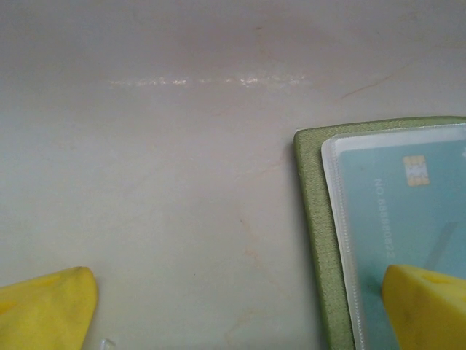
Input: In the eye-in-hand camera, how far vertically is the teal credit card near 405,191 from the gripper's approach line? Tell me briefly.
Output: 0.021 metres up.
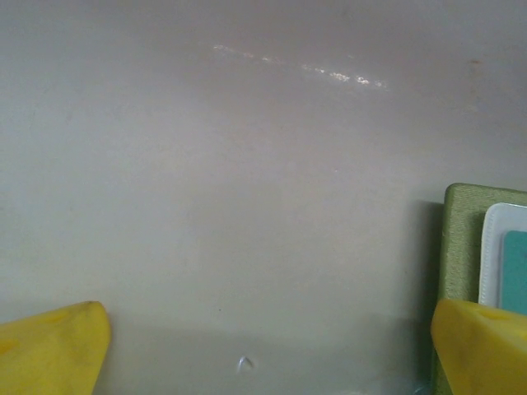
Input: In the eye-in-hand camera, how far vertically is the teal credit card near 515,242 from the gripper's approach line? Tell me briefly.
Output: 0.018 metres up.
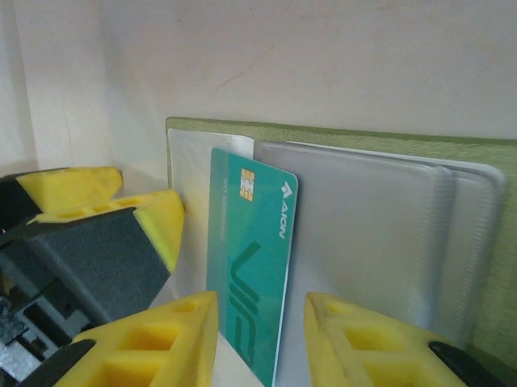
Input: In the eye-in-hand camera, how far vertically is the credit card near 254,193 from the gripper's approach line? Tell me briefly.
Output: 0.013 metres up.
